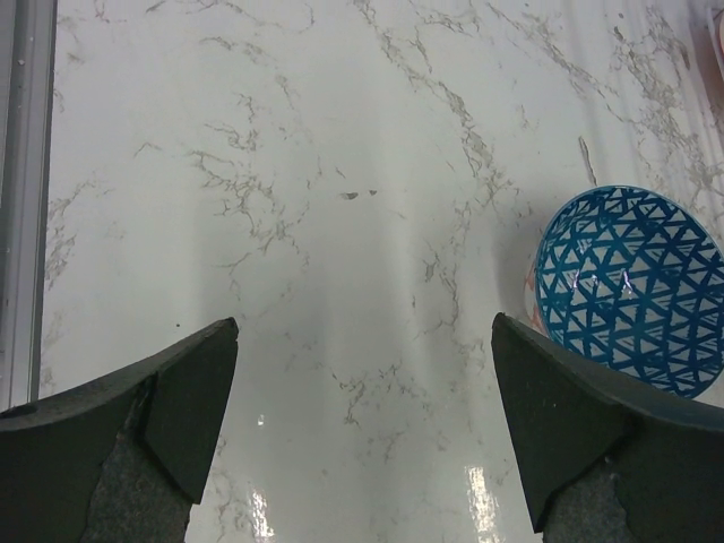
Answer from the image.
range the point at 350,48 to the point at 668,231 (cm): 23
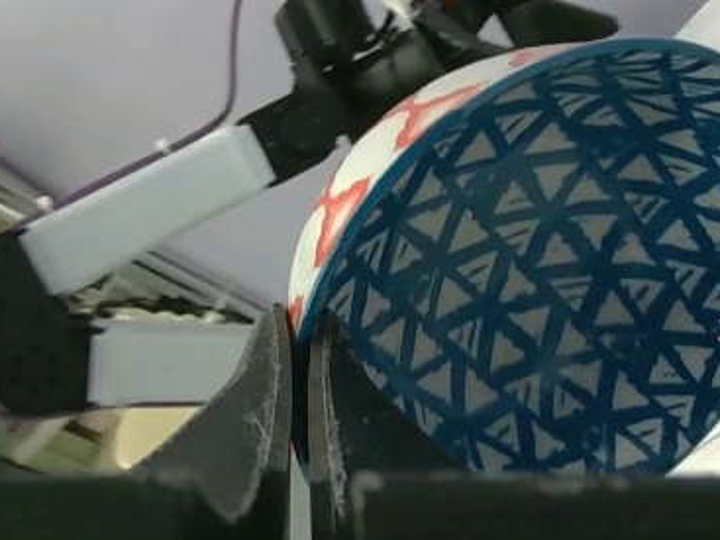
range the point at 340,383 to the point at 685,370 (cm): 12
